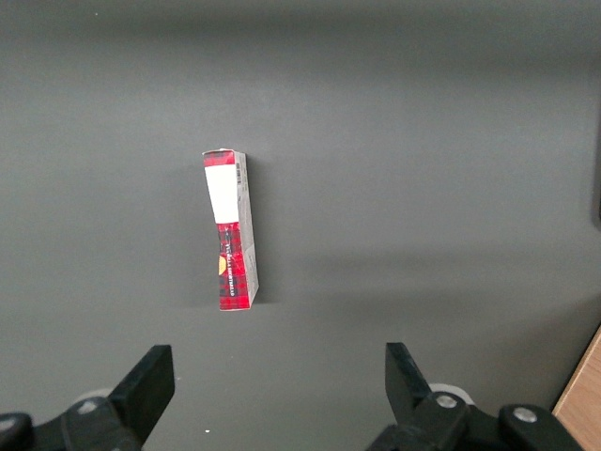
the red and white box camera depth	0.44 meters
